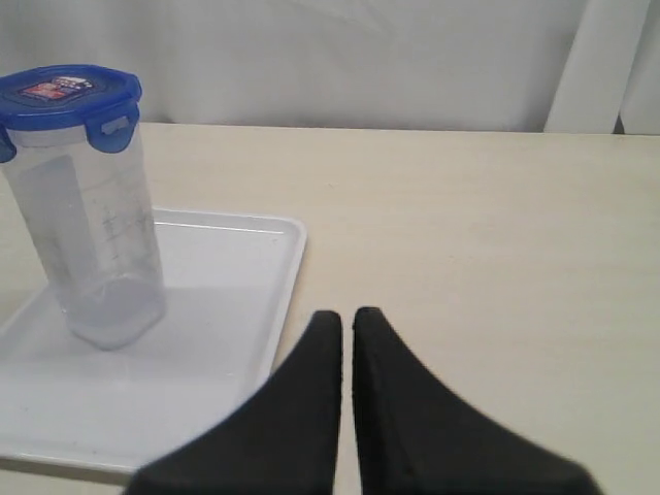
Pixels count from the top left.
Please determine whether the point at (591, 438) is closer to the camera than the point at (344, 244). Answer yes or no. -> Yes.
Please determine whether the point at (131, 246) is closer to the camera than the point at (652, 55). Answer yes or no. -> Yes.
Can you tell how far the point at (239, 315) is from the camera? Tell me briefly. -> The point at (239, 315) appears at a camera distance of 39.3 cm.
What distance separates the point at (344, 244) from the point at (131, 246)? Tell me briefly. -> The 3D distance between the point at (344, 244) and the point at (131, 246) comes to 19.6 cm.
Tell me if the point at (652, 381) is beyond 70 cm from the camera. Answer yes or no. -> No.
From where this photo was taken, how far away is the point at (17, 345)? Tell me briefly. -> The camera sees the point at (17, 345) at a depth of 35.8 cm.
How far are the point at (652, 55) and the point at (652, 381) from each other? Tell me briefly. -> A string stretched from the point at (652, 55) to the point at (652, 381) would measure 47.4 cm.
